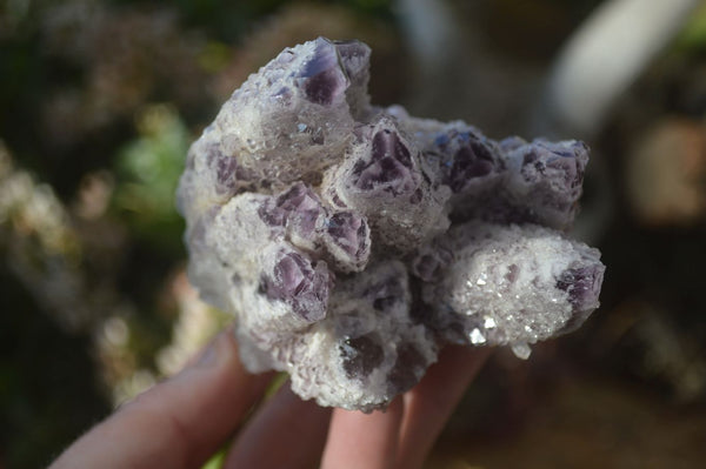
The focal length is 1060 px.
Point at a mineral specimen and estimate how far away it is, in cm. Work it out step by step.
Location: (375, 232)
Edge pixels: (181, 179), (598, 288)
Apparent size = √((598 − 181)² + (288 − 179)²) = 431 px
Physical size ≈ 9.0 cm
Depth = focal length × physical size ÷ apparent size = 1060 × 9.0 ÷ 431 = 22.1 cm
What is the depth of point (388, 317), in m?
0.22
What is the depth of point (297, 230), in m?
0.22
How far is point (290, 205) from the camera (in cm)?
22.0
